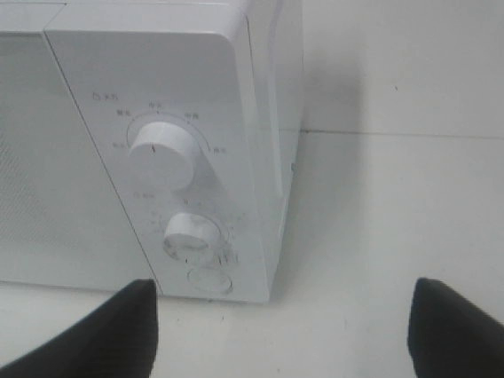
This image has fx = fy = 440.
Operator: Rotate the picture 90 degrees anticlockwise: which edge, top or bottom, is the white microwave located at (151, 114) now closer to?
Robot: bottom
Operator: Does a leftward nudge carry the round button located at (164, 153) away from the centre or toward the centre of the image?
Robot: away from the centre
